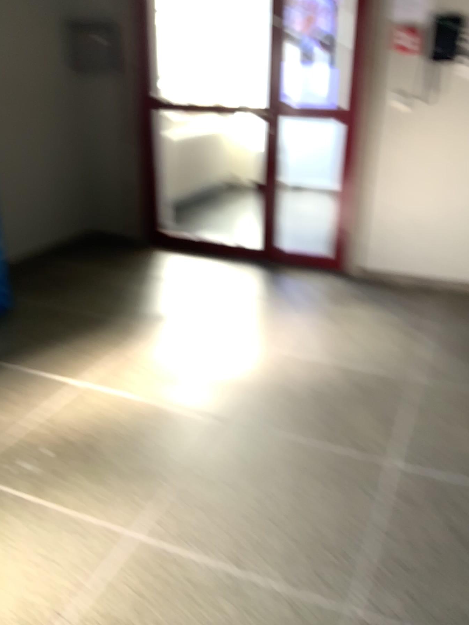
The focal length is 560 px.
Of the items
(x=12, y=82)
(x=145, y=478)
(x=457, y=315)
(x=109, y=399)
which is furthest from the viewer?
(x=12, y=82)

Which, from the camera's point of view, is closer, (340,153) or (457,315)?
(457,315)

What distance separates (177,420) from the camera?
2354 mm

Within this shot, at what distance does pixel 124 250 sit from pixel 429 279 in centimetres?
231

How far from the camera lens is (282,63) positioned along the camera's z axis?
3.73m

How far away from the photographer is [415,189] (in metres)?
3.61

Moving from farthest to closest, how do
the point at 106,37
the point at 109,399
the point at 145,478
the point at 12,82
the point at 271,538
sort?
1. the point at 106,37
2. the point at 12,82
3. the point at 109,399
4. the point at 145,478
5. the point at 271,538

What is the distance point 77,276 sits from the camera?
12.9 ft

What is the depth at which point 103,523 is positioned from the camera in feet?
5.93

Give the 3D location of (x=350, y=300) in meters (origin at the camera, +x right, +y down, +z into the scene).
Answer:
(0.75, -0.08, 3.62)

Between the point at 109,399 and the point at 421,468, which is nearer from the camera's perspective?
the point at 421,468

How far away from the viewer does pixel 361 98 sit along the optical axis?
3.54 metres

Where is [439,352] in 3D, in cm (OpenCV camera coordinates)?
(107, 21, 292)

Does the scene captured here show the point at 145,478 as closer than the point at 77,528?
No

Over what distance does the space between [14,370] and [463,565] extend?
2080 mm

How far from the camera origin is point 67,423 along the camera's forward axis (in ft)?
7.60

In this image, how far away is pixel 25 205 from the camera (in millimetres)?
3966

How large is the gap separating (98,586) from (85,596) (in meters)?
0.04

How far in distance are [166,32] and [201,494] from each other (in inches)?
156

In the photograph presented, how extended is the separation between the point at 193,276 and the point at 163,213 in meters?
0.99

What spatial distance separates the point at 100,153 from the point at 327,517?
3.58m

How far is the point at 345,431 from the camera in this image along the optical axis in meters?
2.29

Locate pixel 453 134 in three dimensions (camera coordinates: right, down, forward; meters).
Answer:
(1.32, -1.08, 3.41)
